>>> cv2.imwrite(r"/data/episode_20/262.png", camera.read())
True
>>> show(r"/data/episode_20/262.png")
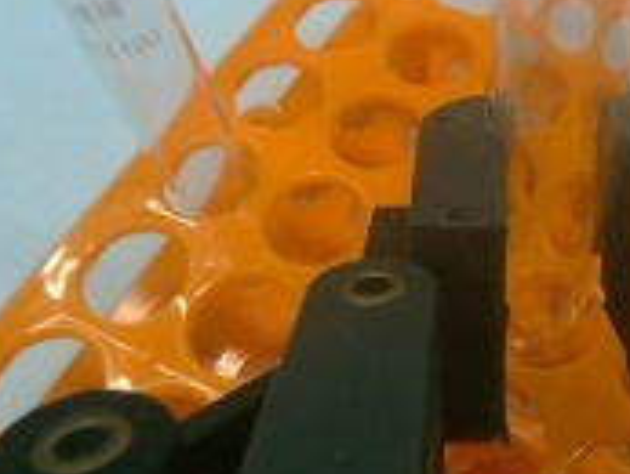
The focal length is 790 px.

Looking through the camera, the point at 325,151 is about 6.0 inches away.
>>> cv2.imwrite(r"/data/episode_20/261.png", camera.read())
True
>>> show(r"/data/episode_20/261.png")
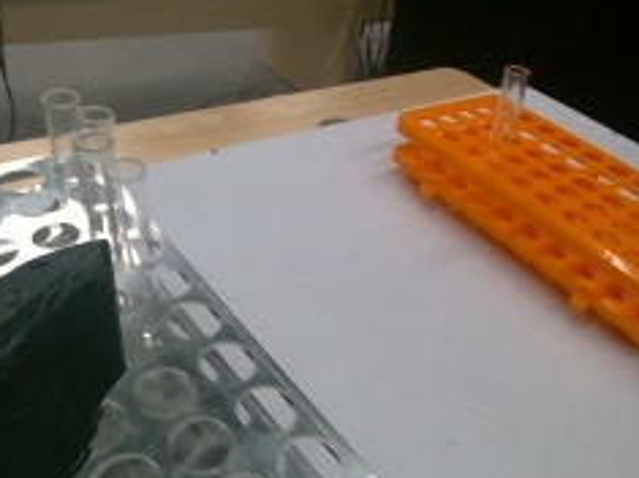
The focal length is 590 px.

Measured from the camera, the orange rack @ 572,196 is 14.9 inches away.
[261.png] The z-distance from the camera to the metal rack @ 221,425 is 7.2 inches.
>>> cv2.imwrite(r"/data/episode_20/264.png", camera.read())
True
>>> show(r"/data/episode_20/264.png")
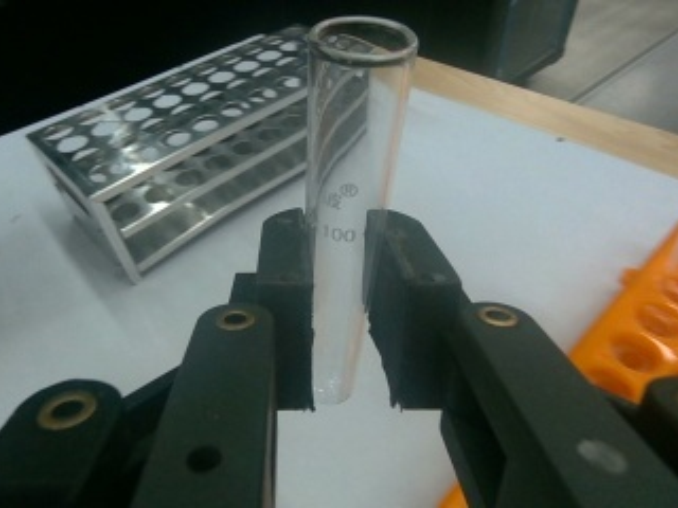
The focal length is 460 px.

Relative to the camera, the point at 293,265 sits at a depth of 3.2 inches.
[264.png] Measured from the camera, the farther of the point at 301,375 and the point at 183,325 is the point at 183,325.
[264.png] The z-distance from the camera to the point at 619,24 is 92.2 inches.
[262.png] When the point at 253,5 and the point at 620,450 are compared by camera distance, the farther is the point at 253,5.
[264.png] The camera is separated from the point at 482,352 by 2.7 inches.
